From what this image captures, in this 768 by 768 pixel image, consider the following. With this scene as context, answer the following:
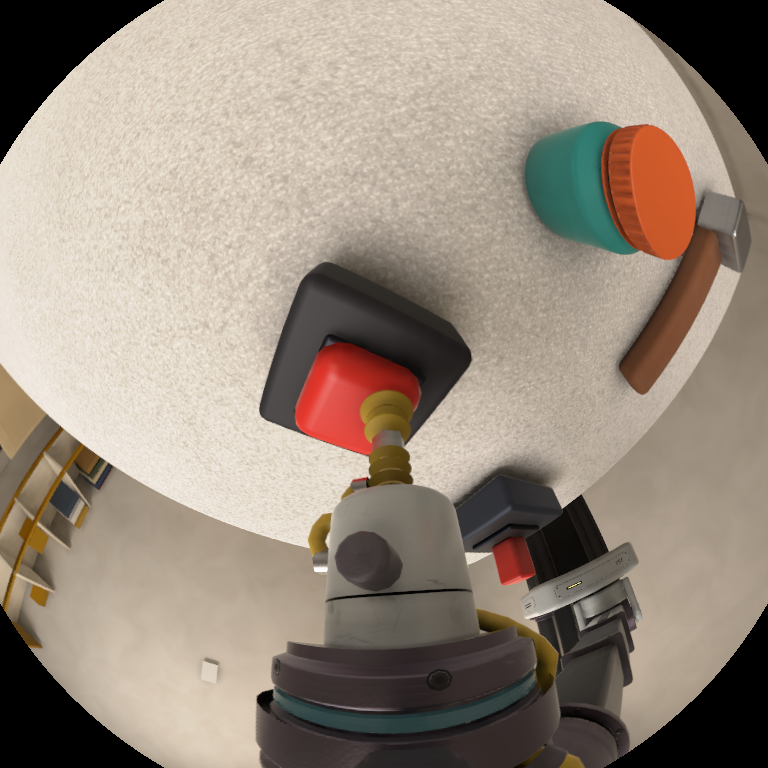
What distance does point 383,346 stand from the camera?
0.425ft

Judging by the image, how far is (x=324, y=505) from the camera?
12.66 inches

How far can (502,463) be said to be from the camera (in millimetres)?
287

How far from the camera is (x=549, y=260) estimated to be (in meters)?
0.158

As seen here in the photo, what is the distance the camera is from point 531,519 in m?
0.266

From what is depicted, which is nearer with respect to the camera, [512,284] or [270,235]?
[270,235]

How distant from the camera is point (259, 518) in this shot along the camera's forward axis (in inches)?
13.82

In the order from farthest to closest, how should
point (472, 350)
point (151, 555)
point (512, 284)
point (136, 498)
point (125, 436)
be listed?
point (136, 498), point (151, 555), point (125, 436), point (472, 350), point (512, 284)

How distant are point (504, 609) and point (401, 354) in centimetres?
300.1

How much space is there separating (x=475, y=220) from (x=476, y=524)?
0.303 metres

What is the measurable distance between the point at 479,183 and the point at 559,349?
15.4cm

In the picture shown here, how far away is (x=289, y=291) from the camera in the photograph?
168 mm

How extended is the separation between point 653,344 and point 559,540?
0.884 m

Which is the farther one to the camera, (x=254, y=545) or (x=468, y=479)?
(x=254, y=545)

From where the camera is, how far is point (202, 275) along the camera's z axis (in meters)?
0.154

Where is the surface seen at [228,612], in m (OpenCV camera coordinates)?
(-1.275, 1.874, 1.340)

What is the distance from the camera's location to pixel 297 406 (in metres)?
0.132

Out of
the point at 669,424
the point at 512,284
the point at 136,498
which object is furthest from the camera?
the point at 136,498

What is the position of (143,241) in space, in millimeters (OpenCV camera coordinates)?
(-191, -113, 128)

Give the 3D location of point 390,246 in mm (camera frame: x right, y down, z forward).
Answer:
(4, -88, 155)

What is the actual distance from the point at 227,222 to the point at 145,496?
112.73 inches

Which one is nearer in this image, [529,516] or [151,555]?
[529,516]

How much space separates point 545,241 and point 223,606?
2.698 metres
